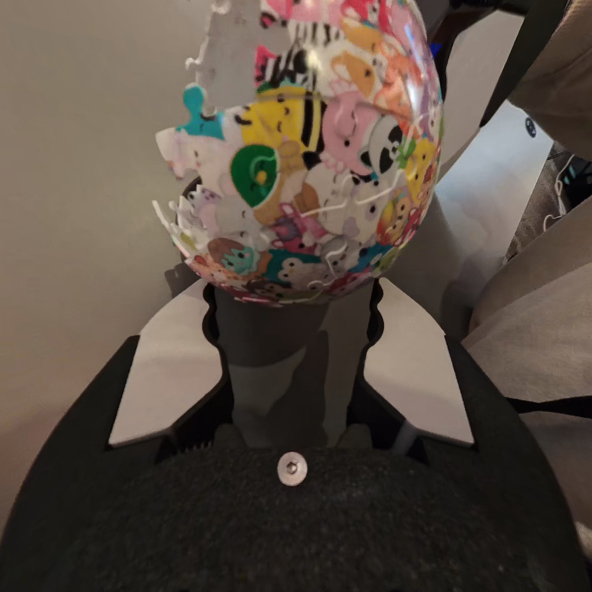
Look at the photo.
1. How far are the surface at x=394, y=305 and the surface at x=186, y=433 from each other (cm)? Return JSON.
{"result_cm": 8.5}
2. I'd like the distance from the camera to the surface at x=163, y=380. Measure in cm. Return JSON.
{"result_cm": 7.1}
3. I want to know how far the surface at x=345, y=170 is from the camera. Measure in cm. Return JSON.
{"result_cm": 6.1}
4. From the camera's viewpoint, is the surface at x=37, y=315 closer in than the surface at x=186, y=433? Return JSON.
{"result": false}
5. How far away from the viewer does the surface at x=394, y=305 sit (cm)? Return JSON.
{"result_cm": 10.2}
